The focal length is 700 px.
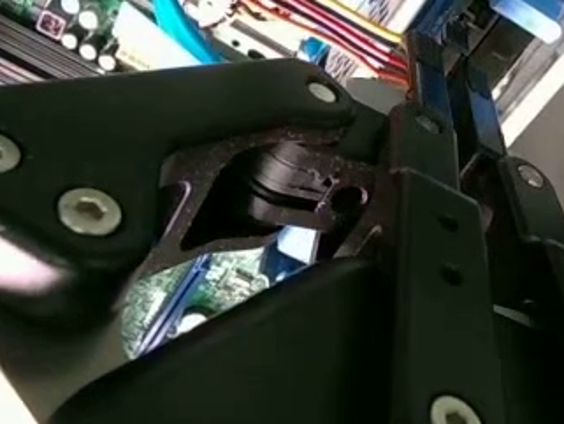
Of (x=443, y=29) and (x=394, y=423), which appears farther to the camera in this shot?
(x=443, y=29)

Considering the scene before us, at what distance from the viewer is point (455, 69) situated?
14.9cm

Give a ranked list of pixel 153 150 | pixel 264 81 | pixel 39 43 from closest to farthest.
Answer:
1. pixel 153 150
2. pixel 264 81
3. pixel 39 43

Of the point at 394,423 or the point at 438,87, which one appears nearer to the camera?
the point at 394,423

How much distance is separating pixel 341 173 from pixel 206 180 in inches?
0.95

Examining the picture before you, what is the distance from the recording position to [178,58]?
0.324m

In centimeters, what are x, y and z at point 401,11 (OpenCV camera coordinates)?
(2.9, -5.0, 16.7)

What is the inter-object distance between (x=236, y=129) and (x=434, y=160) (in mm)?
33

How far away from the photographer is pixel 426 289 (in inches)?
3.14

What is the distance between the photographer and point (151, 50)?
0.323 meters

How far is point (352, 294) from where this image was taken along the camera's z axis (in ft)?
0.284

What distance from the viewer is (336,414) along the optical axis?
0.072 m

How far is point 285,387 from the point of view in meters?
0.073

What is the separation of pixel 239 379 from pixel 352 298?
0.020m

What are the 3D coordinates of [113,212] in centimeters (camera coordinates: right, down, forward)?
(-1.7, 0.0, 7.6)

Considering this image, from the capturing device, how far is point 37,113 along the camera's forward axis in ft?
0.275

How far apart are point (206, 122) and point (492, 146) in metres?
0.059

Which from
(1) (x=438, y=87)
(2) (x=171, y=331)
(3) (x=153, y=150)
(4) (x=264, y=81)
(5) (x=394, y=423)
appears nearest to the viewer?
(5) (x=394, y=423)

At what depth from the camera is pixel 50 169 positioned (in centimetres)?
7.8

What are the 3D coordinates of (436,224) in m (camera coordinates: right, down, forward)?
(0.020, 0.002, 0.091)

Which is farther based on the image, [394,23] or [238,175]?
[394,23]
